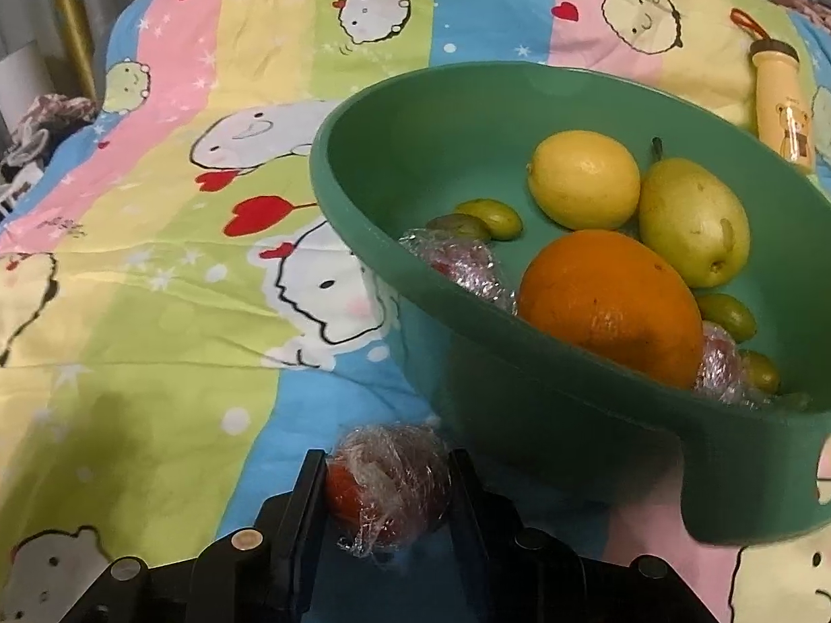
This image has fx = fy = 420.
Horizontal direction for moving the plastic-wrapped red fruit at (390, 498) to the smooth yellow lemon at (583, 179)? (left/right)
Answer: right
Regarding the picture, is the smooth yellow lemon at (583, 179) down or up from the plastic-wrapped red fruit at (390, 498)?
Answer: up
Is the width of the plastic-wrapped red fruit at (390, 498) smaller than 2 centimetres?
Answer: no
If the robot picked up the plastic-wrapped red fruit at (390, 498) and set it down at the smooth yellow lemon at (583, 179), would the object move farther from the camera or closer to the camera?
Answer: farther
